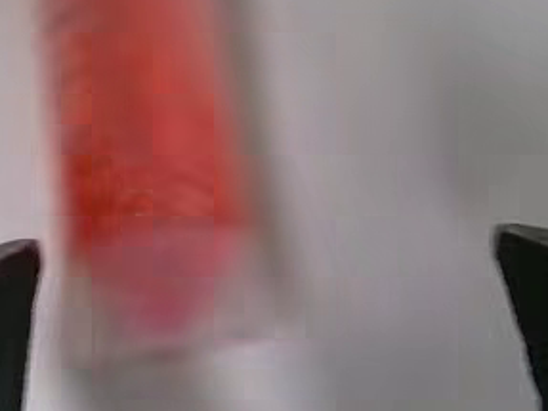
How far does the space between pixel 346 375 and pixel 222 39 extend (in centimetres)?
6.0

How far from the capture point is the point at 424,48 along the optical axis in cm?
14.0

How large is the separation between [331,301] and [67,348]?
0.140 ft

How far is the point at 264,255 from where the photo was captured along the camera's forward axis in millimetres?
124

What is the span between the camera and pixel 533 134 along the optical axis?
0.448 feet

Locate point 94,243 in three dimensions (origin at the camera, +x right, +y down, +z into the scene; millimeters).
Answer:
(-28, 6, 119)

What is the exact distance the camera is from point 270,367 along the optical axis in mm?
119

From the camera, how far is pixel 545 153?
5.32 inches

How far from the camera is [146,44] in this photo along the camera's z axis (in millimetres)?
120

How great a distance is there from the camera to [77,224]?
11.8 cm

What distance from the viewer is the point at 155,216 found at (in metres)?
0.115

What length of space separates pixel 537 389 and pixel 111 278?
0.210 ft

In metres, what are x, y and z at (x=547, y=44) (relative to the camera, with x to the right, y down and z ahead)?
(0.049, -0.029, 0.143)

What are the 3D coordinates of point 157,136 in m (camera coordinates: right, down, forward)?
(-0.018, -0.010, 0.115)

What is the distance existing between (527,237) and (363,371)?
1.41 inches

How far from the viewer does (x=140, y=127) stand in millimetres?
115

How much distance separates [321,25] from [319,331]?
55mm
